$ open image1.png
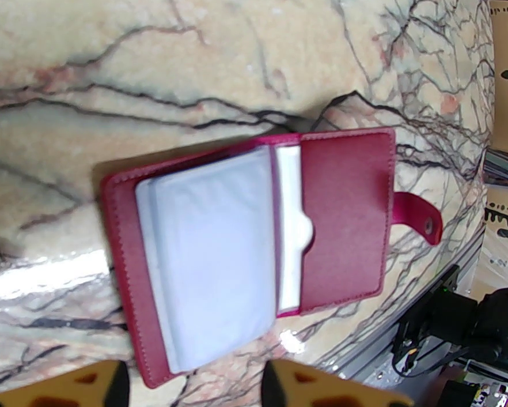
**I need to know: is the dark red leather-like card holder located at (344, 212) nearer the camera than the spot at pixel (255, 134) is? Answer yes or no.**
No.

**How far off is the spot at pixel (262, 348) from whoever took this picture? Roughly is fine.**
22 cm.

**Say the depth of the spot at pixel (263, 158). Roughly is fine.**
17 cm.

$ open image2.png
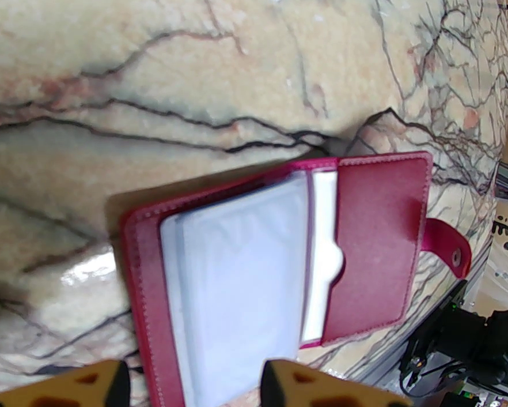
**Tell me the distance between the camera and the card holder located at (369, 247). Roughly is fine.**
19 cm.

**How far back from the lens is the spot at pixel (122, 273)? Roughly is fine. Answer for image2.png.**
12 cm.

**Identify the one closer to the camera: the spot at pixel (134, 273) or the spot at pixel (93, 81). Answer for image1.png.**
The spot at pixel (93, 81).

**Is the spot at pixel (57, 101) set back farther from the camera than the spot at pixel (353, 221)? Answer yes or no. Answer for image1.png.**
No.

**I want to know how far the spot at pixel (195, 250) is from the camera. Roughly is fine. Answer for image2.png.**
12 cm.

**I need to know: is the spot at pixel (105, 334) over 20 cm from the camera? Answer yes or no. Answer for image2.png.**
No.

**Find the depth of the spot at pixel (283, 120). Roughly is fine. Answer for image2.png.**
15 cm.

